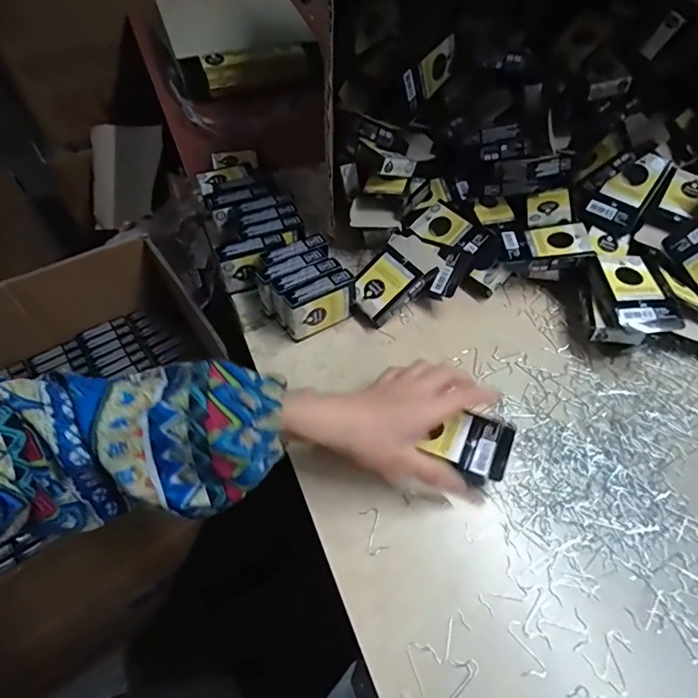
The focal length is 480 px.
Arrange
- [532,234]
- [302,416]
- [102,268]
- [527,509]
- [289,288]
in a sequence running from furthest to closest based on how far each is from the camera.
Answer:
[102,268], [532,234], [289,288], [527,509], [302,416]

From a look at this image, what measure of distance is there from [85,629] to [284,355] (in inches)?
16.38

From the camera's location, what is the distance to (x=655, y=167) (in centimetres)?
53.2

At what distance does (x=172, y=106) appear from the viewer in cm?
82.3

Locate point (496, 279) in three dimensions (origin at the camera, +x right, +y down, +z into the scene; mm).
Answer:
(162, -76, 524)

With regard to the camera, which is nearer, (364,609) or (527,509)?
(364,609)

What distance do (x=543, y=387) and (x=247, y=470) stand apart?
0.974ft

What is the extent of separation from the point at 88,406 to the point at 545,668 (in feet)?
1.169

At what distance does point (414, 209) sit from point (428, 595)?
40.6 centimetres

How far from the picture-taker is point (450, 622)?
0.340m

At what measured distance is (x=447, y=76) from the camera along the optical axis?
1.840 ft

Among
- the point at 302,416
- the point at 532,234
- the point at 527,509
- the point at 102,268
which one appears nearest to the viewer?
the point at 302,416

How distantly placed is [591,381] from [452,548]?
22.1cm

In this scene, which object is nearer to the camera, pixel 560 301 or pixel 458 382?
pixel 458 382

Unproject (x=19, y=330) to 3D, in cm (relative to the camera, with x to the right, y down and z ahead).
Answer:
(-43.6, -2.4, 63.0)

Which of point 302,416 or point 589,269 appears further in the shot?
point 589,269

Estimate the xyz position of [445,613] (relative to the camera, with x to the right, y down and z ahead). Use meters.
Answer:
(0.070, 0.191, 0.344)

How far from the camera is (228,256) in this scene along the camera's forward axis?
500 millimetres

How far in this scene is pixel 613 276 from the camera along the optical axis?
472mm

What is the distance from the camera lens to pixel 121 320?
0.718 m

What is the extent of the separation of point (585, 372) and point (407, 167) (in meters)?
0.288

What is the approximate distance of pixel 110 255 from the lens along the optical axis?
63.5cm

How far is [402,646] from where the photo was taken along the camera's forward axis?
1.095 feet
